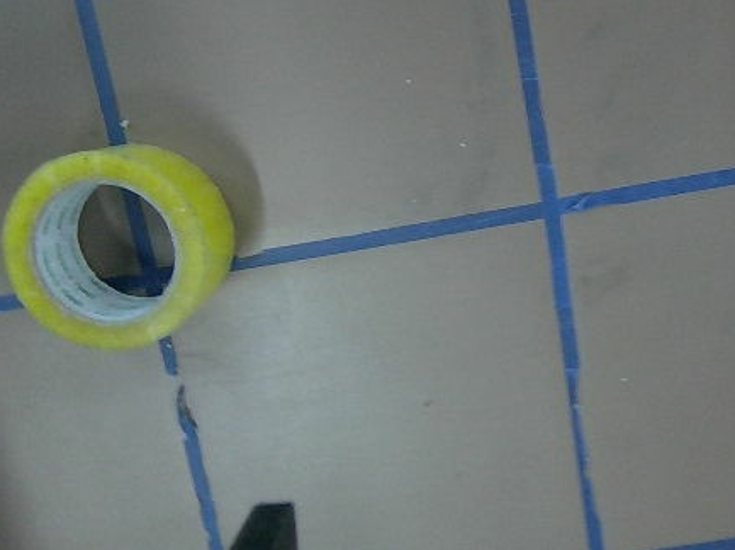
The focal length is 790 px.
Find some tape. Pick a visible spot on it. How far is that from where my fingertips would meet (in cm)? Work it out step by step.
Where the fingertips would meet: at (531, 513), depth ≈ 16.0 cm
Tape: at (53, 279), depth ≈ 44.4 cm
Forward = object depth − fingertip depth = 44.4 − 16.0 = 28.4 cm
Right of the fingertips ≈ -24.8 cm
Down from the fingertips ≈ -3.0 cm
Distance = √(forward² + right² + down²) = √(28.4² + (-24.8)² + (-3.0)²) = 37.8 cm
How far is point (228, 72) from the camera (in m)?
0.46
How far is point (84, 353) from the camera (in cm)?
49.3
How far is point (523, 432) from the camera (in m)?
0.50
